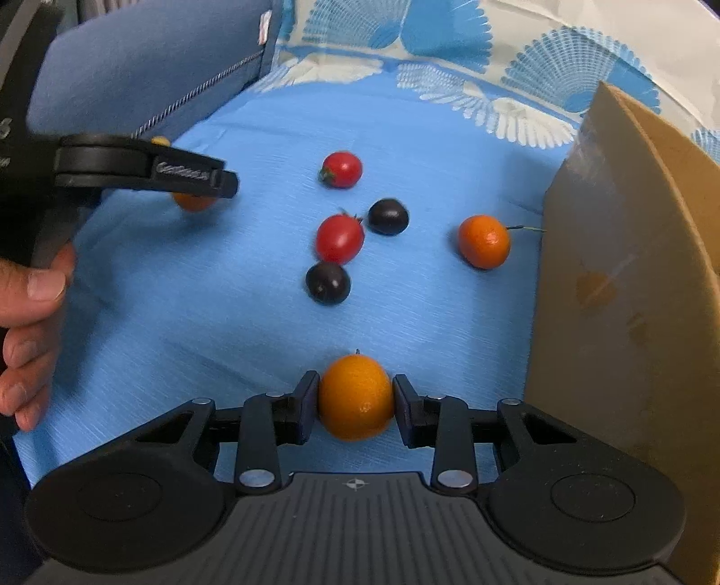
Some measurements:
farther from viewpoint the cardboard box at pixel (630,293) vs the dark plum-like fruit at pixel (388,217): the dark plum-like fruit
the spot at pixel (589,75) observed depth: 0.311 m
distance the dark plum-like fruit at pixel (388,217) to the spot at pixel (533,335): 0.129 m
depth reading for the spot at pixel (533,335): 0.204 m
